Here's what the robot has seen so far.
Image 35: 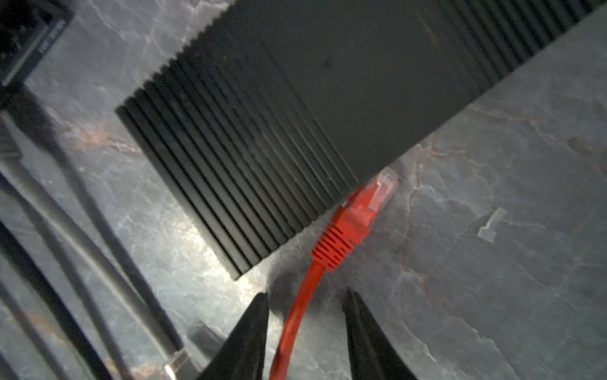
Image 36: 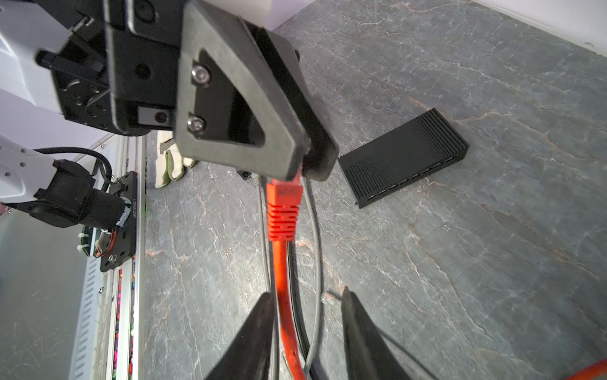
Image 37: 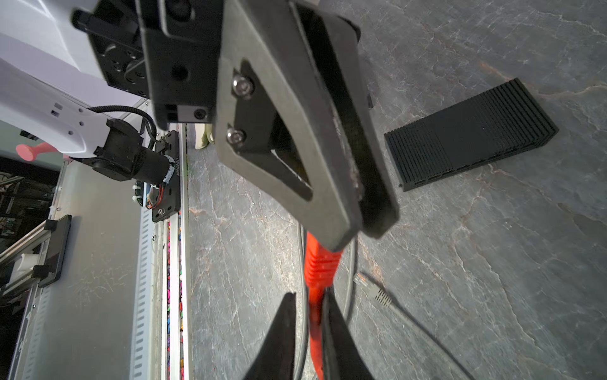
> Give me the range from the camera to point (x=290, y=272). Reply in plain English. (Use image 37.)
The camera is separated from point (x=290, y=272) by 289 mm.
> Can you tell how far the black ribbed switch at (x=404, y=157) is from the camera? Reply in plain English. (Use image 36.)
The black ribbed switch at (x=404, y=157) sits 264 mm from the camera.
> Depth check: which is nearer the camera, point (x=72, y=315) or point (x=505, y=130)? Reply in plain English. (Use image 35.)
Between point (x=72, y=315) and point (x=505, y=130), the one closer to the camera is point (x=505, y=130).
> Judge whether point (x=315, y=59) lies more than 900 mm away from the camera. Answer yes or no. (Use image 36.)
no
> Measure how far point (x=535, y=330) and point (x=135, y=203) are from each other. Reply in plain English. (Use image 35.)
The direct distance between point (x=535, y=330) and point (x=135, y=203) works out to 187 mm.
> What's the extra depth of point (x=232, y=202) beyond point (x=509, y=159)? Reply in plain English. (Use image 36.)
Compared with point (x=509, y=159), point (x=232, y=202) is farther from the lens by 112 mm.
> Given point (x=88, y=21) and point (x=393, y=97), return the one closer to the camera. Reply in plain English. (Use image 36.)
Of the two, point (x=88, y=21) and point (x=393, y=97), the one nearest the camera is point (x=88, y=21).
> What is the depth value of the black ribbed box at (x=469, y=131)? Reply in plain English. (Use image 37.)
The estimated depth of the black ribbed box at (x=469, y=131) from the camera is 227 mm.
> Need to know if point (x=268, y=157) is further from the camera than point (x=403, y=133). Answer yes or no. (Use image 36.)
no
